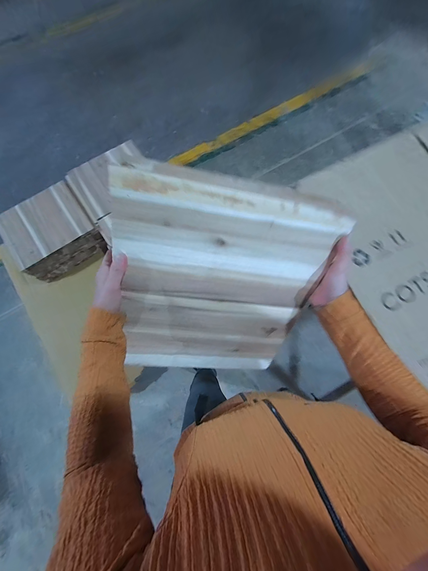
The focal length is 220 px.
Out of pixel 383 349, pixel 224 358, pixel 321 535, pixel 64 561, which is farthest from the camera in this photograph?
pixel 224 358

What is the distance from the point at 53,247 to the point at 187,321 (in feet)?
3.488

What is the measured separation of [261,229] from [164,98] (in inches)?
72.89

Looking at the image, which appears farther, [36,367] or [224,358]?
[36,367]

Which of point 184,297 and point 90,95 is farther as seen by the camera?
point 90,95

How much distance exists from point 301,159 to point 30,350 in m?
2.126

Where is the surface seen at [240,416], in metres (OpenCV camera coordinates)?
(0.032, 0.158, 0.270)

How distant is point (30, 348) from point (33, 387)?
220 mm

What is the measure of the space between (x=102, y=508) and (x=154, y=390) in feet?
3.427

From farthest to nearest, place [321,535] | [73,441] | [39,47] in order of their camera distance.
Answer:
[39,47] > [73,441] > [321,535]

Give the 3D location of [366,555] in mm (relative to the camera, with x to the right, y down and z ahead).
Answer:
(96, 169, 141)

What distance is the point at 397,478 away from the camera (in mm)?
183

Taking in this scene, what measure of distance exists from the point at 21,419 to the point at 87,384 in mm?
1277

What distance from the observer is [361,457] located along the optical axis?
0.206 metres

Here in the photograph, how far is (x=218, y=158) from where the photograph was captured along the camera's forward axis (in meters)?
1.637

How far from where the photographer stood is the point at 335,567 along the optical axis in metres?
0.135

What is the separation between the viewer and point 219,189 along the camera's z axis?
11.59 inches

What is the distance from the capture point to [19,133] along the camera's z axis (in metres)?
1.580

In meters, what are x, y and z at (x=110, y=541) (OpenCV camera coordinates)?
(-0.083, 0.204, 0.180)

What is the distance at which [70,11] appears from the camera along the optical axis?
1.632 metres

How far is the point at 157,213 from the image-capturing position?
302 millimetres

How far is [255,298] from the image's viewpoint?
0.414m

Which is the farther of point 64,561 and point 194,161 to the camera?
point 194,161
